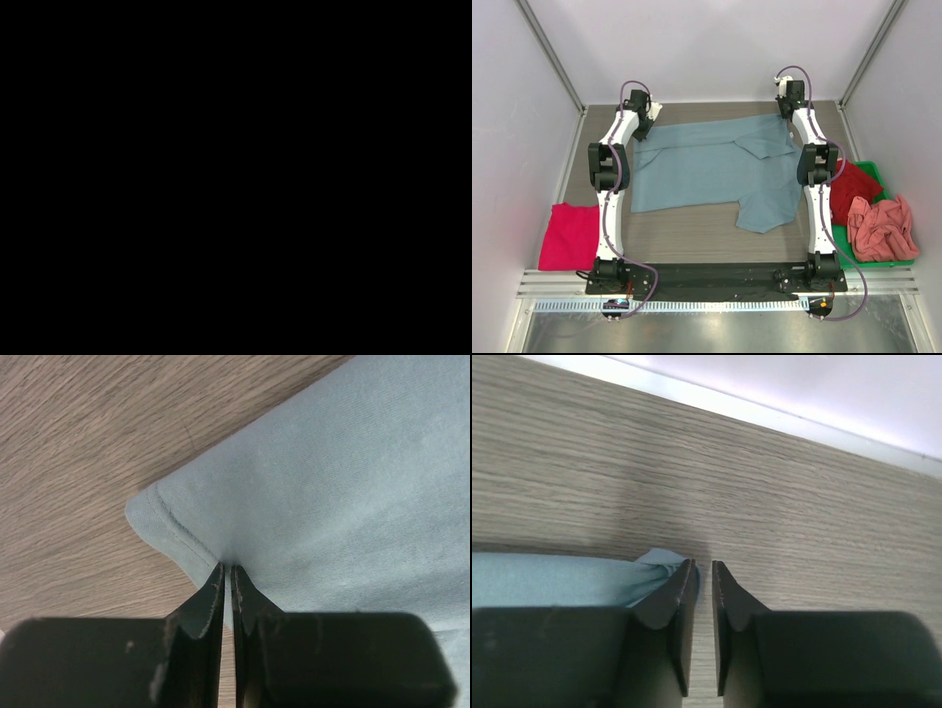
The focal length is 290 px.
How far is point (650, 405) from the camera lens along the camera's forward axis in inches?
5.95

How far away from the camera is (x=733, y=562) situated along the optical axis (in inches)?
6.67

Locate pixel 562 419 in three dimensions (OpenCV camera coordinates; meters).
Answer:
(-0.072, -0.055, 0.140)

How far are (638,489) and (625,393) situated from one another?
50mm

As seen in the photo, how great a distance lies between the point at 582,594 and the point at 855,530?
0.17 metres

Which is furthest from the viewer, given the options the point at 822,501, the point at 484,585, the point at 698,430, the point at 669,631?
the point at 822,501

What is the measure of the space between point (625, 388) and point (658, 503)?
0.202 feet

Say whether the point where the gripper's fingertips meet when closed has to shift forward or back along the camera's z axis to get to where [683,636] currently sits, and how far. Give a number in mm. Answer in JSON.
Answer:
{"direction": "back", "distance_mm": 59}

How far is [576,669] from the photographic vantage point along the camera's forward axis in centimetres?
3.0

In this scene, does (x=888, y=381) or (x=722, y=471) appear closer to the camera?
(x=722, y=471)

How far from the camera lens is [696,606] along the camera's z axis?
164 millimetres

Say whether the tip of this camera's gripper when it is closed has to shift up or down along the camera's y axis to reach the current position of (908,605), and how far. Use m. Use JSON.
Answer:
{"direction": "down", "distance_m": 0.037}

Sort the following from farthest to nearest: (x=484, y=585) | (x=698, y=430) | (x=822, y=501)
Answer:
1. (x=822, y=501)
2. (x=698, y=430)
3. (x=484, y=585)

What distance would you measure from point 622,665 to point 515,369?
0.15m

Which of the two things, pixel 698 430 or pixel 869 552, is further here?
pixel 869 552

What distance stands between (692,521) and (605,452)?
58mm

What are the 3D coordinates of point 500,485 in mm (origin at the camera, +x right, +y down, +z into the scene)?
(-97, -21, 134)

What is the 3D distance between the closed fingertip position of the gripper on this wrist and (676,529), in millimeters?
25

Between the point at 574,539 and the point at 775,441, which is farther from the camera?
the point at 775,441

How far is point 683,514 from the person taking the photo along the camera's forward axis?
159mm

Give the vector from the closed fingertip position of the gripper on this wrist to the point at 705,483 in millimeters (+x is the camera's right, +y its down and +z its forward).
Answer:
(1, -44, 12)

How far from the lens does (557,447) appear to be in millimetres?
140

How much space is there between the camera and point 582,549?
14.5cm

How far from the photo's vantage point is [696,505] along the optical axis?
16.1cm

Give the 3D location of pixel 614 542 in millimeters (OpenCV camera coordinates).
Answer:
(-49, 6, 150)

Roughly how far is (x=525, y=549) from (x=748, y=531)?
0.12m

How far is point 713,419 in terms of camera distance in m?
0.16
